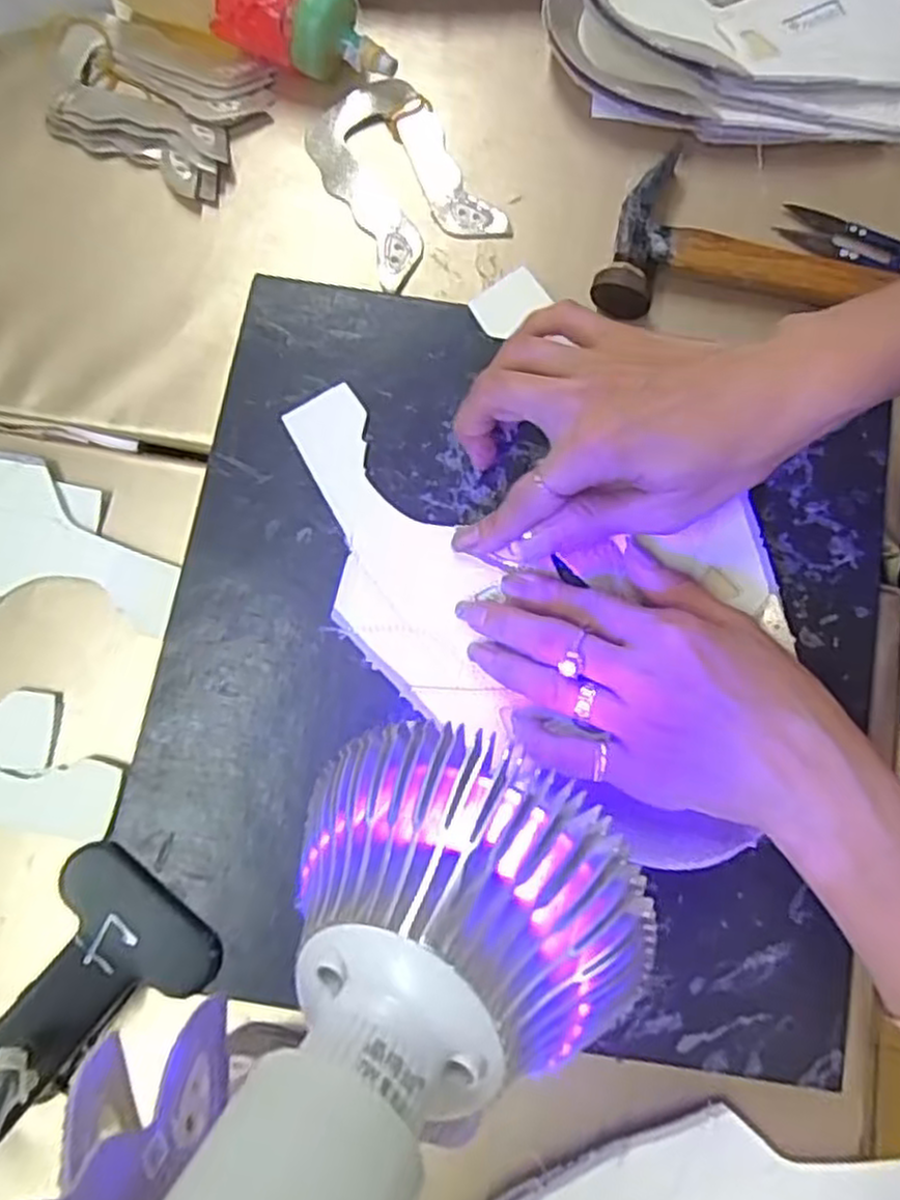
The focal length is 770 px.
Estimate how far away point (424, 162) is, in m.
0.401
